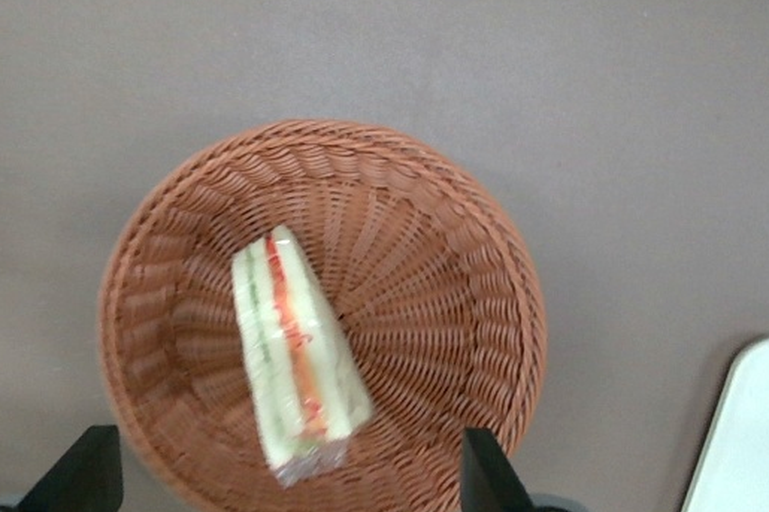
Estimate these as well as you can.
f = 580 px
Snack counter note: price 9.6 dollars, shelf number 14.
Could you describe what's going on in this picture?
A round, reddish-brown woven basket sits on a plain grey surface with a wrapped sandwich lying inside it. Two dark gripper fingers reach in from the bottom edge, and part of a pale object with a rounded corner shows at the lower right.
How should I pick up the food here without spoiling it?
Grip it gently around its sides so the soft bread and filling don't get squashed.
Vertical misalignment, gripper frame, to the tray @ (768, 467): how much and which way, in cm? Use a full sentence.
On the wrist cam picture, the tray @ (768, 467) is away from where the fingers aim, vertically, by 15cm down.
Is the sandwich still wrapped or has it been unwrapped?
Still wrapped
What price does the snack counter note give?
The note gives a price of 9.6 dollars.
